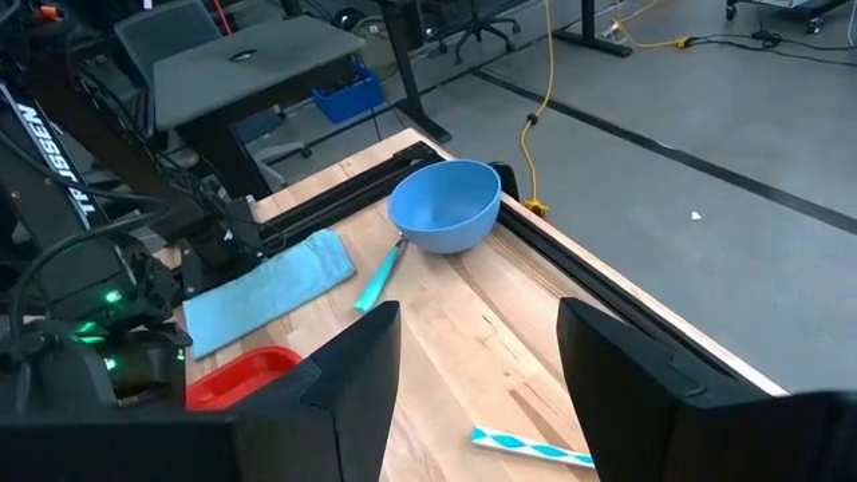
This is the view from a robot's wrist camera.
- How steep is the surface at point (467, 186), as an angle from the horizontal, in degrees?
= 53
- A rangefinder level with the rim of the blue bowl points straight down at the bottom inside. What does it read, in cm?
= 6.3
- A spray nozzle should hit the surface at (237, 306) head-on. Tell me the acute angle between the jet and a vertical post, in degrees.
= 6
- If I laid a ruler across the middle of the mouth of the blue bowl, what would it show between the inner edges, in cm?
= 13.9
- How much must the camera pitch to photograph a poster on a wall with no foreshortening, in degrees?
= 41
